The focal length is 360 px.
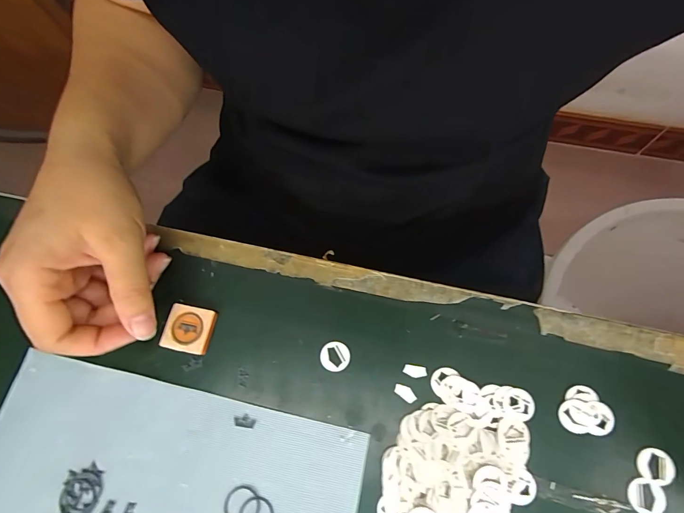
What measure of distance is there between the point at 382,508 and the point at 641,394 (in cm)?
16.7

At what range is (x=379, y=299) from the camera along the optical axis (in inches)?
9.39

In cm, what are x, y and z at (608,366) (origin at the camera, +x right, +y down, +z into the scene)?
(16.2, 6.7, 21.0)

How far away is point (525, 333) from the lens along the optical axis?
8.77 inches

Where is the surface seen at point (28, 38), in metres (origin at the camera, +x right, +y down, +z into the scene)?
(-0.859, -0.598, 1.016)

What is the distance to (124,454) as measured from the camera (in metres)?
0.220

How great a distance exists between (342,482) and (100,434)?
0.154 meters

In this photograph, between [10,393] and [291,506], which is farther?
[10,393]

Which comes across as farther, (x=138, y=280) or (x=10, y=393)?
(x=10, y=393)

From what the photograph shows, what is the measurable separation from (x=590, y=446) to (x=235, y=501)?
0.678ft

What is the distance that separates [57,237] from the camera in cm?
19.4

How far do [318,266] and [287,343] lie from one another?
5.6cm

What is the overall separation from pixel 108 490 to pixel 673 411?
0.337 meters

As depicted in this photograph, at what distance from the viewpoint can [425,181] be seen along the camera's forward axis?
29.4cm

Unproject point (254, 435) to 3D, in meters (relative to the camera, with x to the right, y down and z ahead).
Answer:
(-0.052, 0.108, 0.216)

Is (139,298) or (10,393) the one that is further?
(10,393)

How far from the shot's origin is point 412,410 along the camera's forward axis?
0.701 feet

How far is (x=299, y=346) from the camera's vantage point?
0.766 feet

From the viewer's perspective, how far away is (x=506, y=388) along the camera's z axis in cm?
21.2

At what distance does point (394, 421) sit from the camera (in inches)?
8.41

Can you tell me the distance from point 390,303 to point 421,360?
0.136 ft
